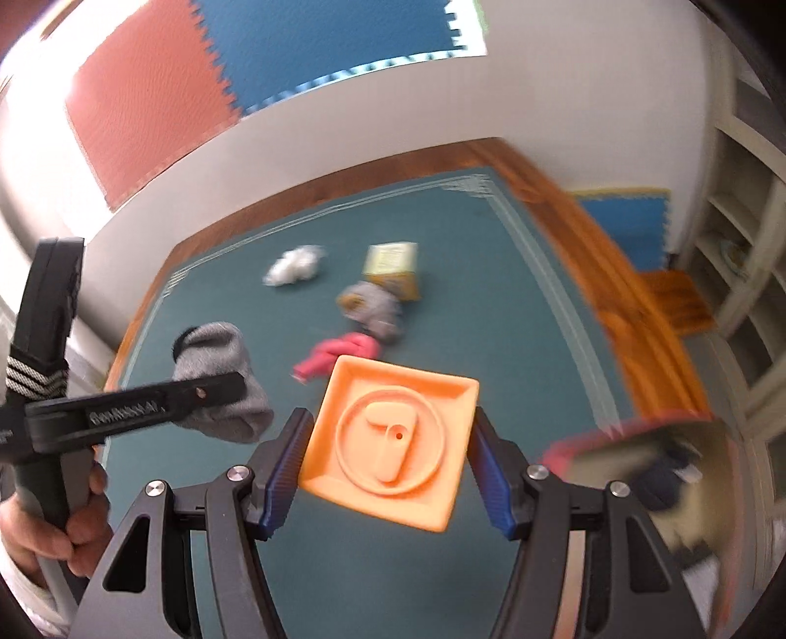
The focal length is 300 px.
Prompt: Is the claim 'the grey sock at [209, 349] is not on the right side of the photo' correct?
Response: yes

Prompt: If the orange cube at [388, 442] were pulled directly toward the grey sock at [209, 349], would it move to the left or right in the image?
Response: left

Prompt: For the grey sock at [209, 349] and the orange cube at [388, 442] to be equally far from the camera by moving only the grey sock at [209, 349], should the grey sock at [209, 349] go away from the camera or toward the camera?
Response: toward the camera

